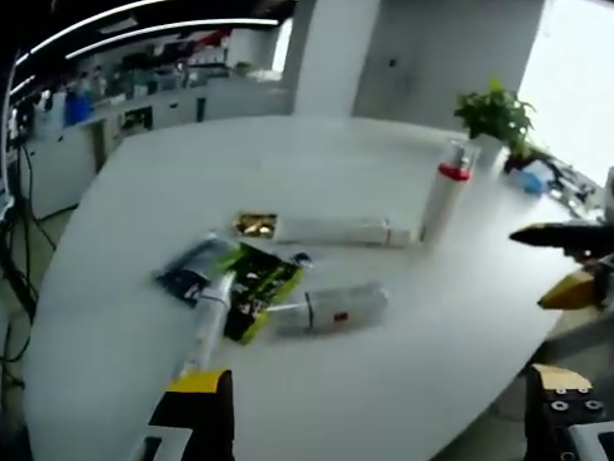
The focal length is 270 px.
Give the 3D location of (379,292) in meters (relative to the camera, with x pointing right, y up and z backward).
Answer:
(0.071, -0.061, -0.254)

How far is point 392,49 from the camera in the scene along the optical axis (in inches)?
102.44

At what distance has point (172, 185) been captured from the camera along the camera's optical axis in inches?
19.49

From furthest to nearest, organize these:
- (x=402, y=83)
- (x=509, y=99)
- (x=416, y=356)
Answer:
(x=402, y=83) → (x=509, y=99) → (x=416, y=356)

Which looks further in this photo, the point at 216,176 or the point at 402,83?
the point at 402,83

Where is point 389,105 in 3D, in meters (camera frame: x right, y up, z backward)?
(0.925, 1.556, -2.920)

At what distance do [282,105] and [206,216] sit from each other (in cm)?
98.6

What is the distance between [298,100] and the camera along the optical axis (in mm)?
2594

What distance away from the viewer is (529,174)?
701 mm

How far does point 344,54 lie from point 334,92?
18.02 inches

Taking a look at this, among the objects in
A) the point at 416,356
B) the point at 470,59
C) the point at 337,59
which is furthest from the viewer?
the point at 337,59

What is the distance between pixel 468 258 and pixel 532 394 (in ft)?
1.102

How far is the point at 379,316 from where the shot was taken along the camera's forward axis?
0.262 m

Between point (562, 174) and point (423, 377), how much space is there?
140.9cm

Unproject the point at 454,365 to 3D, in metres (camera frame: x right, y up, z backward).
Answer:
(0.138, -0.132, -0.207)

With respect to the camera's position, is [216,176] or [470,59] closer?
[216,176]

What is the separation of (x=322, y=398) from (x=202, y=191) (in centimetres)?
40.9

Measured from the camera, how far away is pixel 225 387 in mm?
88

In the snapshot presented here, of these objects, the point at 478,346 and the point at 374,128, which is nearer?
the point at 478,346

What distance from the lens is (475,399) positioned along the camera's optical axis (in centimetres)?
17.2

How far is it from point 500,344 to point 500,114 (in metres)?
0.919

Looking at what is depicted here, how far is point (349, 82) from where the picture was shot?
2.673 meters

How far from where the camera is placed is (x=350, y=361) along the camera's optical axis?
217mm
